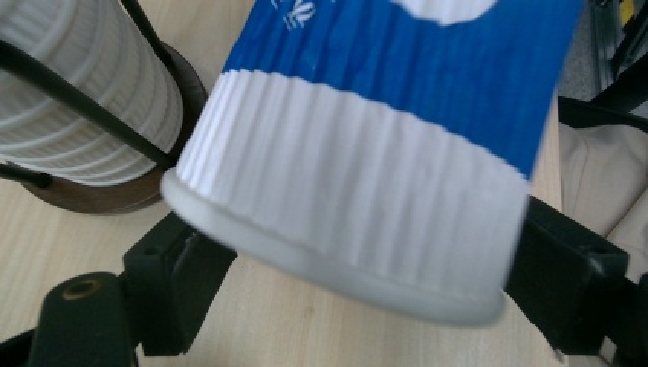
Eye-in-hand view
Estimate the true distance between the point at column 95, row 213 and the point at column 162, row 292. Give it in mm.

~139 millimetres

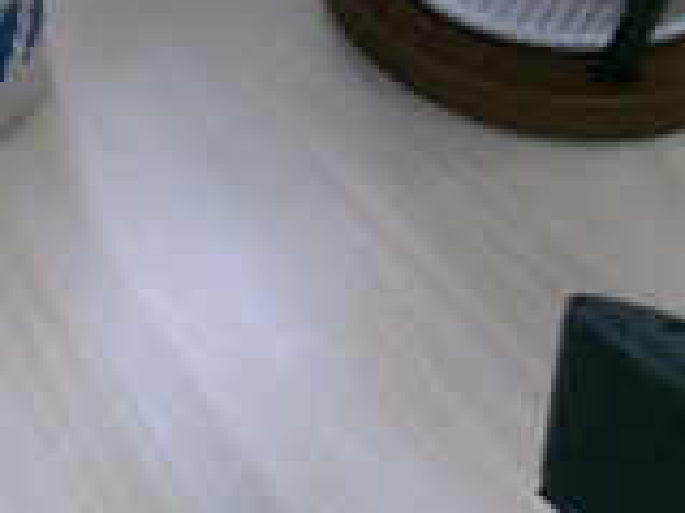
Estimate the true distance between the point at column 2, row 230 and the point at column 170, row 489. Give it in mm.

~66 millimetres

